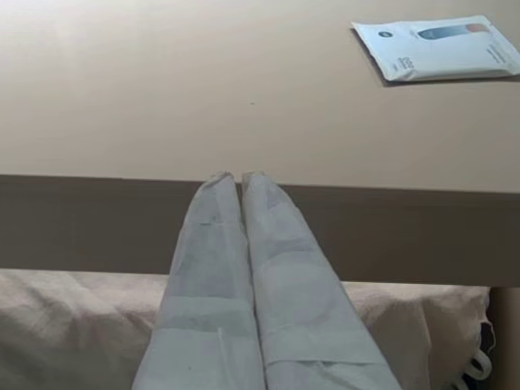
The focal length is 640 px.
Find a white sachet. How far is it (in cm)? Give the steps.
Location: (454, 49)
Edges: (369, 51), (511, 45)
Size in the image = sqrt((511 - 369)^2 + (51 - 45)^2) = 142 px
True size: about 12.0 cm
Depth = focal length * true size / size in the image = 640 * 12.0 / 142 = 54.1 cm
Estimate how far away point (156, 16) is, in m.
0.584
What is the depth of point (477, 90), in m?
0.495
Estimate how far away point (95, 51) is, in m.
0.536
